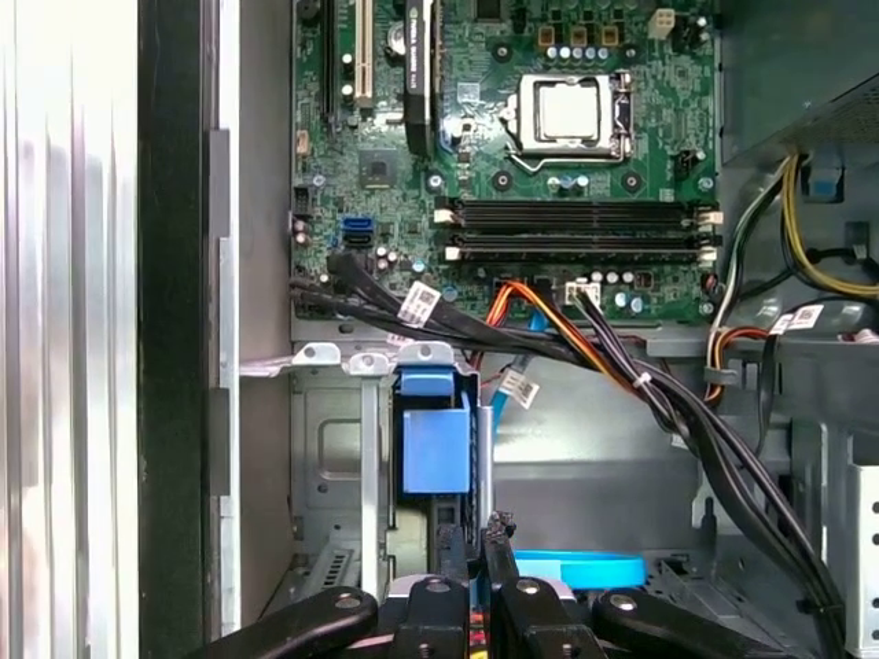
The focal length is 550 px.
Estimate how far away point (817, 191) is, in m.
0.325
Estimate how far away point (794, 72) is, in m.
0.259
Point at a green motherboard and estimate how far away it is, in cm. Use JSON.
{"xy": [606, 81], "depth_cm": 30.8}
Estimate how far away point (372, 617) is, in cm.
10.3
